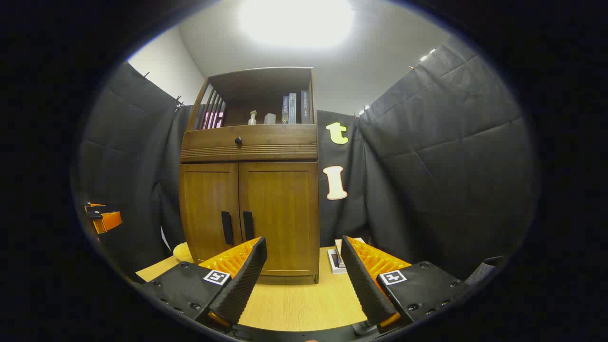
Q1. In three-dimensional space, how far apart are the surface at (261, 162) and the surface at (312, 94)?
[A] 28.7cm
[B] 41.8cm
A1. [B]

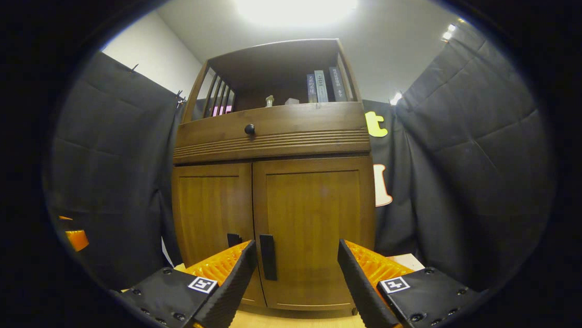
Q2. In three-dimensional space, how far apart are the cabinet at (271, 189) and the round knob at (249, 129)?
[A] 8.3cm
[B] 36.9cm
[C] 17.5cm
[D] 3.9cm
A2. [C]

